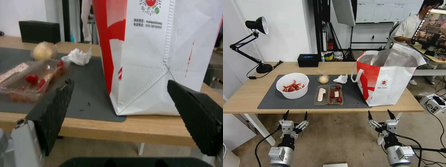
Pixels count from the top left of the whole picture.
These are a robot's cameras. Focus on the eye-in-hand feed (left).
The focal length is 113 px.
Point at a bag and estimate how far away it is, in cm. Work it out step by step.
Pixel: (160, 56)
Edges: (101, 57), (210, 57)
Size in pixels = 210 - 101 = 109 px
Actual size: about 25.3 cm
Depth = focal length * actual size / size in pixels = 113 * 25.3 / 109 = 26.2 cm
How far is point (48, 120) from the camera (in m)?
0.081
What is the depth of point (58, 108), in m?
0.097
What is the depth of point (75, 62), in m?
0.492
